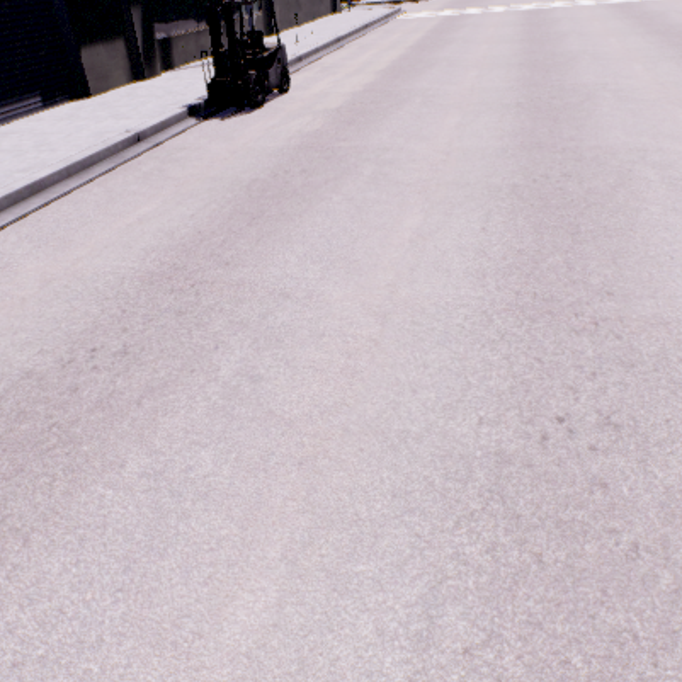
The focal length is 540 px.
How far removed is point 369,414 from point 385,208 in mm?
3895

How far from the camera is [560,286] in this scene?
5.19 metres

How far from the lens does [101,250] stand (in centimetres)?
640

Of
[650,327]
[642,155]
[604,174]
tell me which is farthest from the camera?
[642,155]

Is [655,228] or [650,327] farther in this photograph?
[655,228]

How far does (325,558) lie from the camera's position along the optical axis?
2.93m

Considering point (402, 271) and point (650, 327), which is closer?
point (650, 327)

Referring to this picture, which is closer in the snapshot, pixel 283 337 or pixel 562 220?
pixel 283 337

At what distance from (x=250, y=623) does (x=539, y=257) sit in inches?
176

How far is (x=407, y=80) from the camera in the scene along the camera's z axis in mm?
14374

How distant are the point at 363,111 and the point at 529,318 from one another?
28.0 feet

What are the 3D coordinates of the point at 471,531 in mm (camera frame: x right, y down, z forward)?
(697, 1031, 3058)

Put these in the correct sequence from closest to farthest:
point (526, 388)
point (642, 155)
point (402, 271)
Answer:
point (526, 388) < point (402, 271) < point (642, 155)

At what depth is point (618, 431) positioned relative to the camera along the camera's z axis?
3657 mm

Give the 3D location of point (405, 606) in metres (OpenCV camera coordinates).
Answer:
(0.30, 1.29, 2.71)

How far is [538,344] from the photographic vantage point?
176 inches

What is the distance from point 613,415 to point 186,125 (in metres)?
10.7

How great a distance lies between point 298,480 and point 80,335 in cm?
275

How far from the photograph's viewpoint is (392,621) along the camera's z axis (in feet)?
8.71

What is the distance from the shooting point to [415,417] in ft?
12.5

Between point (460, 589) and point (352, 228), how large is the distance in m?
4.58

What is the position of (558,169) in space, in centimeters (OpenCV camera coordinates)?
(301, -242, 788)

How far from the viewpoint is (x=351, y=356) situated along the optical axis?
4422 millimetres
